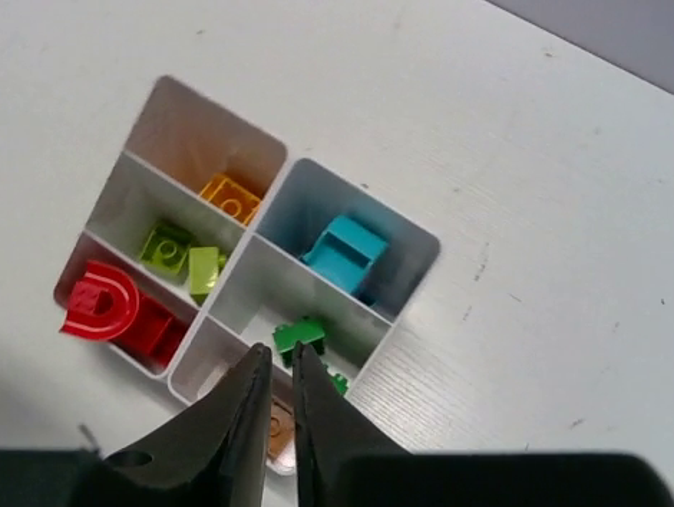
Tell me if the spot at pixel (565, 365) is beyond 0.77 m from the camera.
no
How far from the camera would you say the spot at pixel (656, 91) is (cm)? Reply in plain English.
The spot at pixel (656, 91) appears at a camera distance of 49.6 cm.
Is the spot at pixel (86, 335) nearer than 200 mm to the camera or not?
no
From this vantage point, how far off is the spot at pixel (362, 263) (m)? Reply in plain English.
Along the camera's viewing axis, the spot at pixel (362, 263) is 0.315 m out.
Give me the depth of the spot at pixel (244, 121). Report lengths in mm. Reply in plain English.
The camera is separated from the spot at pixel (244, 121) by 318 mm.
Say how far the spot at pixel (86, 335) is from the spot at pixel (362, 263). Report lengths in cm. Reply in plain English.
In the real scene, the spot at pixel (86, 335) and the spot at pixel (362, 263) are separated by 16.9 cm, point to point.
